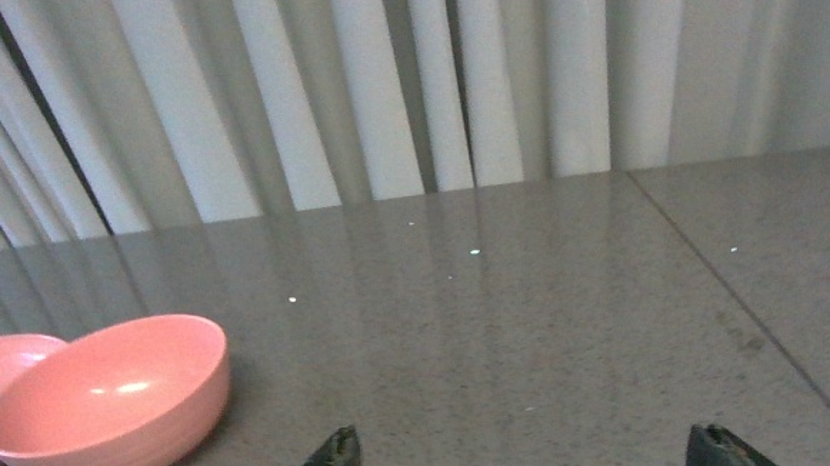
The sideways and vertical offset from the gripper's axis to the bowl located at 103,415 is 9.6 inches to the left and 7.0 inches down.
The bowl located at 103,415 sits 14.8 inches from the camera.
